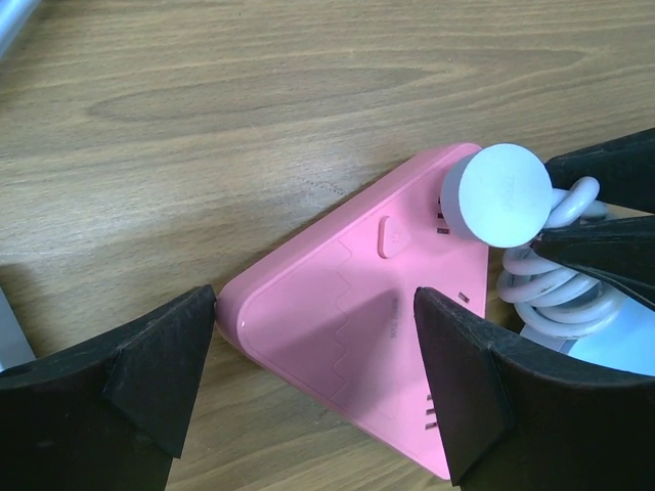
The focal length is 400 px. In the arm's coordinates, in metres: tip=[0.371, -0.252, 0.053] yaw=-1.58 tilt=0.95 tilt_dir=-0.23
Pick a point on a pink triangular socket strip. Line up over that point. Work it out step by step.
Pink triangular socket strip: pixel (319, 312)
Spot straight below the gripper: (314, 294)
Gap right in the picture ~ 0.000 m
Gap up in the picture ~ -0.006 m
Picture right, in the arm's axes = (cos(yaw), sin(yaw)) = (cos(-1.58), sin(-1.58)) = (-0.009, -1.000)
Picture up, in the arm's axes = (-sin(yaw), cos(yaw)) = (1.000, -0.009)
Move = gap right * picture right + gap up * picture up = 0.000 * (-0.009, -1.000) + (-0.006) * (1.000, -0.009) = (-0.006, 0.000) m
Goal = tip + move = (0.371, -0.252) + (-0.006, 0.000) = (0.365, -0.252) m
Distance to move = sqrt((-0.006)**2 + 0.000**2) = 0.006 m
Already lined up (within 0.02 m)? 0.006 < 0.02, so yes
